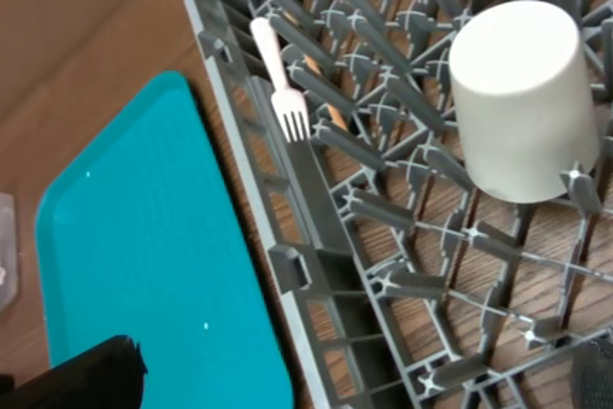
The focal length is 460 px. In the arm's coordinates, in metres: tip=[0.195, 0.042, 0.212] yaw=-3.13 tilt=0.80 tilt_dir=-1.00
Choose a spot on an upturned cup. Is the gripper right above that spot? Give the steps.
Upturned cup: pixel (518, 102)
Where the gripper would land: (525, 322)
Offset right in the image: about 0.020 m
Offset up in the image: about 0.097 m
Image right, in the arm's axes = (cos(yaw), sin(yaw)) = (cos(-3.13), sin(-3.13)) = (-1.000, -0.012)
Image up, in the arm's axes = (-sin(yaw), cos(yaw)) = (0.012, -1.000)
Move = offset right * image right + offset up * image up = 0.020 * (-1.000, -0.012) + 0.097 * (0.012, -1.000) = (-0.019, -0.097) m
New position = tip + move = (0.195, 0.042) + (-0.019, -0.097) = (0.176, -0.055) m
Length of the move = sqrt((-0.019)^2 + (-0.097)^2) = 0.099 m
Lined up (within 0.02 m)? 0.099 >= 0.02, so no
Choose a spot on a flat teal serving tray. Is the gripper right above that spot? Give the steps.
Flat teal serving tray: pixel (149, 267)
Where the gripper would land: (525, 322)
Offset right in the image: about -0.371 m
Offset up in the image: about 0.042 m
Image right, in the arm's axes = (cos(yaw), sin(yaw)) = (cos(-3.13), sin(-3.13)) = (-1.000, -0.012)
Image up, in the arm's axes = (-sin(yaw), cos(yaw)) = (0.012, -1.000)
Move = offset right * image right + offset up * image up = -0.371 * (-1.000, -0.012) + 0.042 * (0.012, -1.000) = (0.372, -0.038) m
New position = tip + move = (0.195, 0.042) + (0.372, -0.038) = (0.567, 0.004) m
Length of the move = sqrt(0.372^2 + (-0.038)^2) = 0.374 m
Lined up (within 0.02 m)? 0.374 >= 0.02, so no
